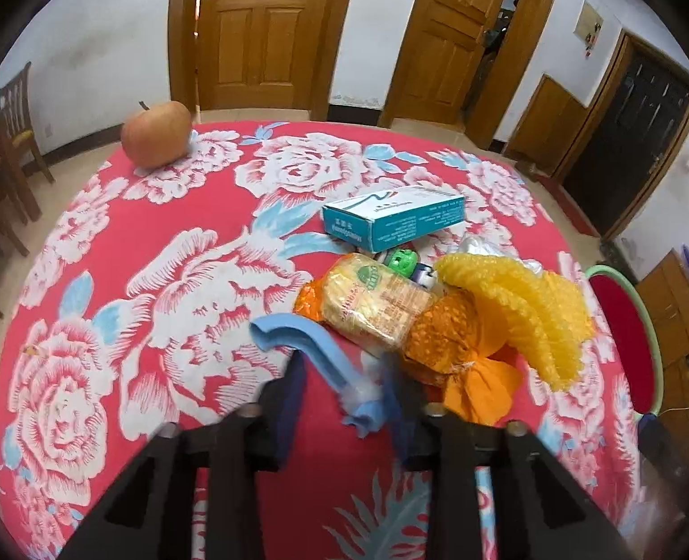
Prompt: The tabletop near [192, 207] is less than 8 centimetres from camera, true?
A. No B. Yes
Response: A. No

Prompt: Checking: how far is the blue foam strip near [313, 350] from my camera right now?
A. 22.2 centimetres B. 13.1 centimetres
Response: B. 13.1 centimetres

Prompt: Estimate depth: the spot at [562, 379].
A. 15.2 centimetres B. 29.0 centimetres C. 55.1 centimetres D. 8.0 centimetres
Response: D. 8.0 centimetres

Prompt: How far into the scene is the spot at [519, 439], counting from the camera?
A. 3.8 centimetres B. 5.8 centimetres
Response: B. 5.8 centimetres

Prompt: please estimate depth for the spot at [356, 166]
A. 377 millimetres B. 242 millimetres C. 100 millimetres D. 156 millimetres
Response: B. 242 millimetres

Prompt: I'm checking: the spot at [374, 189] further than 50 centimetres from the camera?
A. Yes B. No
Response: B. No

